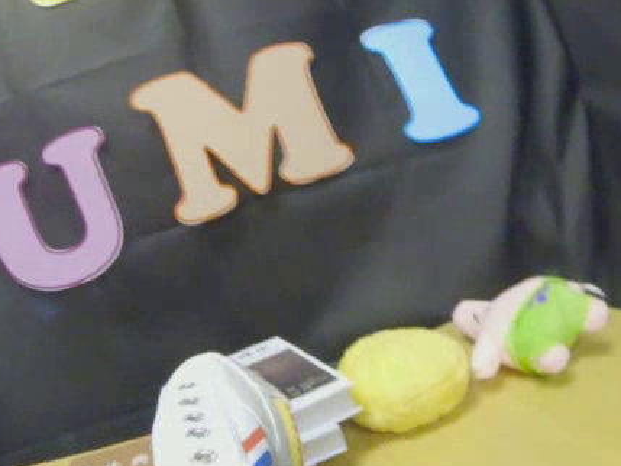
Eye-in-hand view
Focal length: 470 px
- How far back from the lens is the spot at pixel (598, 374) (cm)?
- Around 46.6 cm.
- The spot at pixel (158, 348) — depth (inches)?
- 33.0 in or so.
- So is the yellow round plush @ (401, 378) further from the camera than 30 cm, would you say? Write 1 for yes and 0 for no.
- 1
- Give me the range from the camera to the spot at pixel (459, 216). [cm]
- It's about 96.5 cm away.
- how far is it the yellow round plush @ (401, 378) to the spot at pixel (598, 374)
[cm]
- ~24.5 cm
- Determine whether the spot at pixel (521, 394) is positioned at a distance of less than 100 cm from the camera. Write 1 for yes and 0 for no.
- 1
